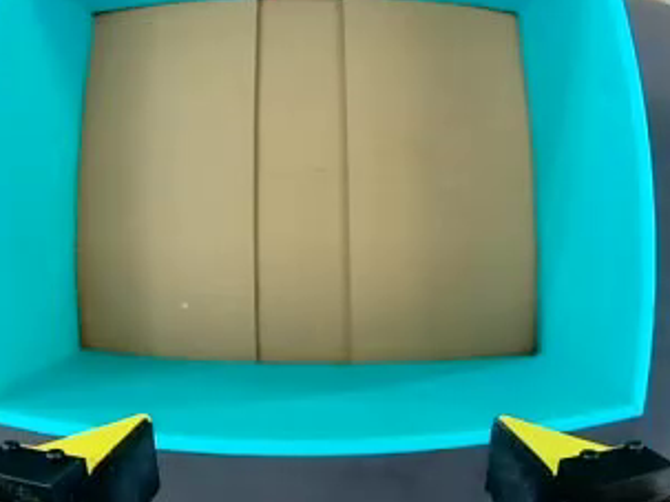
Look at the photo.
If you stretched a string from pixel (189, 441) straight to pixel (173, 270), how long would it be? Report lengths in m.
0.158 metres
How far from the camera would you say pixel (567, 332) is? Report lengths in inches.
11.4 inches
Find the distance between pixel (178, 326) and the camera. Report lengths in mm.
327 millimetres
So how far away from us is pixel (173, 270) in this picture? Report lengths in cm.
32.7 centimetres
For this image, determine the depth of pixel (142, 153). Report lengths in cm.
32.6 centimetres
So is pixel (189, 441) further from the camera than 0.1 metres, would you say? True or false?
true
